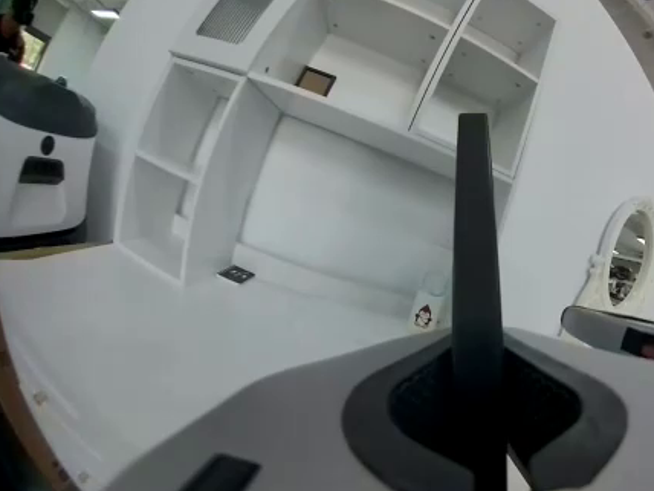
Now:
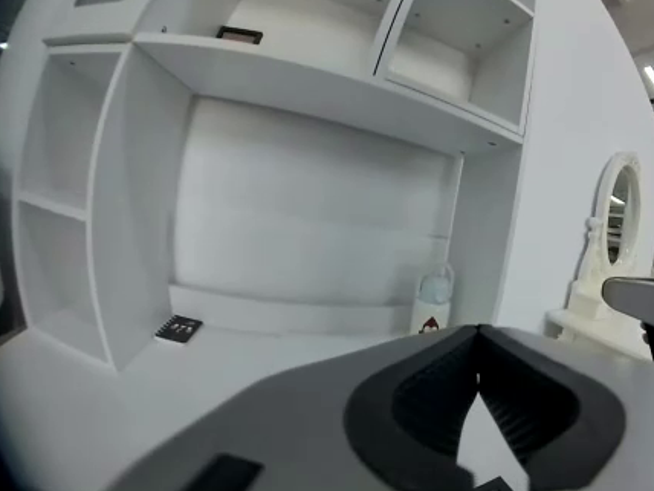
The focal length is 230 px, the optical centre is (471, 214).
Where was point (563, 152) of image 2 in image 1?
[570, 192]
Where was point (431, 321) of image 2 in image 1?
[426, 308]
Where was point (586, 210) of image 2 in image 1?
[591, 247]
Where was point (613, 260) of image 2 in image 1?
[619, 300]
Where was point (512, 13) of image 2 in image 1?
[521, 79]
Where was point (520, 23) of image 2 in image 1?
[528, 87]
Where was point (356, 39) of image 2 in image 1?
[403, 91]
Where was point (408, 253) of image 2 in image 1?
[420, 256]
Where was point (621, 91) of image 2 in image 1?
[643, 141]
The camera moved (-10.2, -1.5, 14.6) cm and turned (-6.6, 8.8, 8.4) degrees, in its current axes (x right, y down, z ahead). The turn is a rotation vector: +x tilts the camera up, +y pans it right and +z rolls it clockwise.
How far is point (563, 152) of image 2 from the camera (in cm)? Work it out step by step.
In image 1: (570, 192)
Lens distortion: small
Without the rotation = (570, 192) rotated by (6.6, -8.8, -8.4) degrees = (526, 155)
Parallax in x = 526 − 563 = -37 px
Pixels from centre = 526 − 471 = 55 px
Depth = (focal length × move right − pixels from centre × move ahead) ÷ parallax = (230 × (-10.2) − 55 × 14.6) ÷ (-37) = (-2346 − 803) ÷ (-37) = -3149 ÷ (-37) = 85.1 cm
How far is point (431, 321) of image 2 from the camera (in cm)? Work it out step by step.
In image 1: (426, 308)
Lens distortion: too large to triangulate
Depth by eye ≈ 46.2 cm
